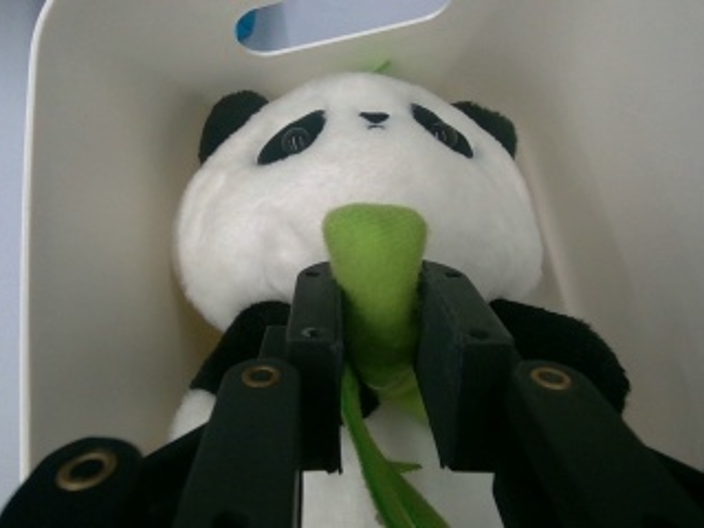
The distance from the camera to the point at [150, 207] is 172 mm.
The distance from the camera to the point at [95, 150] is 148 mm.
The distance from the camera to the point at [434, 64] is 216 mm.
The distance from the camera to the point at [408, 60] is 211 mm.
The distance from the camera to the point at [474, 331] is 78 mm.
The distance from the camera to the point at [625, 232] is 180 mm.
